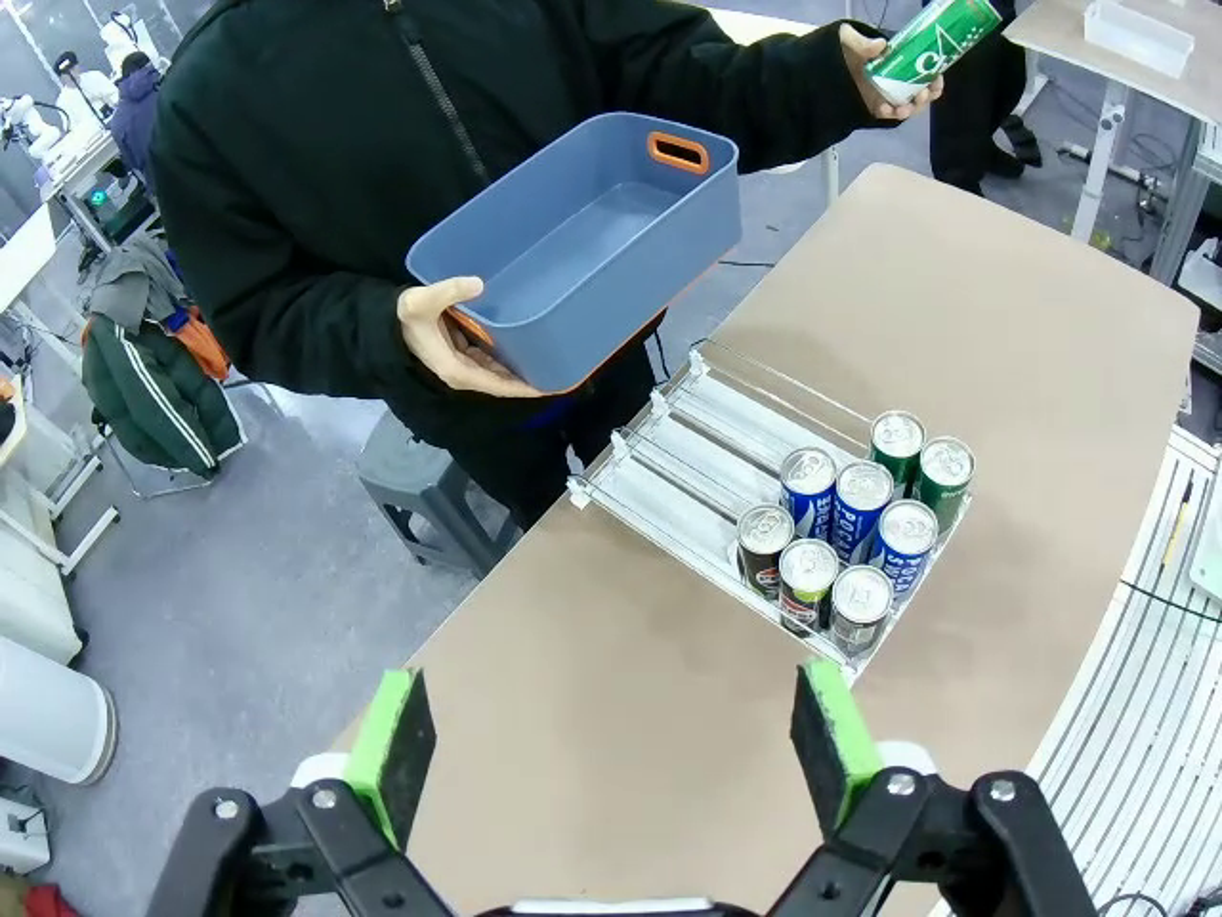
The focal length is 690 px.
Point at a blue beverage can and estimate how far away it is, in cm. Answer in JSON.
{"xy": [808, 469], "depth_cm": 60.0}
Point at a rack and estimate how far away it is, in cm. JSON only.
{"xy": [701, 453], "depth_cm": 79.4}
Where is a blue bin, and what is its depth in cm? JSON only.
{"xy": [621, 211], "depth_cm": 68.5}
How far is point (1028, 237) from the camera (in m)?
0.865
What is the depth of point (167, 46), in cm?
359.7
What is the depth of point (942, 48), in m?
0.482
